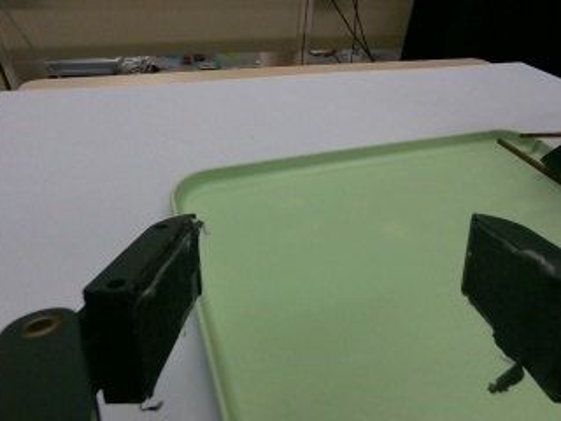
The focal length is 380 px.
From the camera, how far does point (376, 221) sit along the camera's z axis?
284 millimetres

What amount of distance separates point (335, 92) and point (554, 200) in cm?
28.0

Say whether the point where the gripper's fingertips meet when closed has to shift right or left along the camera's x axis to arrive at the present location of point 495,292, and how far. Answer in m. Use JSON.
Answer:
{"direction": "right", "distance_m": 0.033}

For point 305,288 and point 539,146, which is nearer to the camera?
point 305,288

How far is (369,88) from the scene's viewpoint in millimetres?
507

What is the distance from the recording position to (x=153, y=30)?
4.826 ft

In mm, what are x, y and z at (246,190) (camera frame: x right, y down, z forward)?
(-27, -16, 307)

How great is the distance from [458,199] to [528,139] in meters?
0.150

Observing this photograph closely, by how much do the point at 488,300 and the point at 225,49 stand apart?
5.421 feet

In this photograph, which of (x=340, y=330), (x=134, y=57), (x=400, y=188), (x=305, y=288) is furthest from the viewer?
(x=134, y=57)

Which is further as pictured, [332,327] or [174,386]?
[332,327]

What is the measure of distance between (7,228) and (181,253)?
0.778ft

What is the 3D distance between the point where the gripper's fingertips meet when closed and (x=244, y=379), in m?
0.109

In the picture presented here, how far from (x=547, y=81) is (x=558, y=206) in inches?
15.35

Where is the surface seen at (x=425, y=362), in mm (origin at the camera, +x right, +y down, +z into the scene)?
(76, 80, 195)

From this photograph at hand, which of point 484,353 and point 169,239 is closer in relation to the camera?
point 169,239

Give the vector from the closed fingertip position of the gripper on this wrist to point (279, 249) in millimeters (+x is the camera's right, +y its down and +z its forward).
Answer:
(-17, 19, 143)

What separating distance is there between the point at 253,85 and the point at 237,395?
1.320ft

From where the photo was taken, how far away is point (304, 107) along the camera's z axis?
447 millimetres

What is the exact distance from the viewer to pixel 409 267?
0.249 m

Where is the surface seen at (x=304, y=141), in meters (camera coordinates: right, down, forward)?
(0.024, -0.070, 0.382)

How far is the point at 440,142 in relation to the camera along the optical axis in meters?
0.376

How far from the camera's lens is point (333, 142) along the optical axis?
0.381m

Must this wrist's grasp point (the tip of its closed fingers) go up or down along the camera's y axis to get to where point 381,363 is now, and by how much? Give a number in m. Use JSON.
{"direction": "down", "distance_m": 0.072}

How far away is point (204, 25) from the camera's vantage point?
4.894 feet

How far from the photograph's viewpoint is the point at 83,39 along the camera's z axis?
4.755ft

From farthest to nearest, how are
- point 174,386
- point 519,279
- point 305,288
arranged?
point 305,288 > point 174,386 > point 519,279
